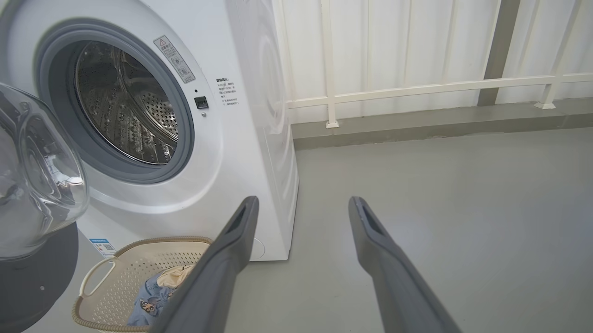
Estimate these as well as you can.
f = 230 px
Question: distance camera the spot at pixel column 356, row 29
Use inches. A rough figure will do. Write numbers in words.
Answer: forty-three inches

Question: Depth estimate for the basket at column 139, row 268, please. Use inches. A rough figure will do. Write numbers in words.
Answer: twenty-three inches

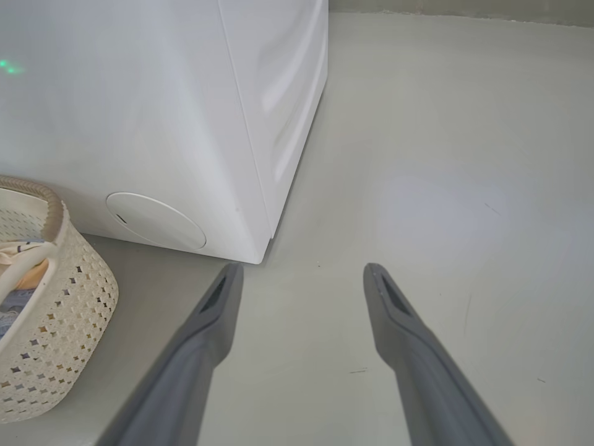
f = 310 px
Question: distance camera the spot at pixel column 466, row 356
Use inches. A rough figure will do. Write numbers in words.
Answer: twelve inches

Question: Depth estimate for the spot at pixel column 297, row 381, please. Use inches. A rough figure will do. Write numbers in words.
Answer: twelve inches

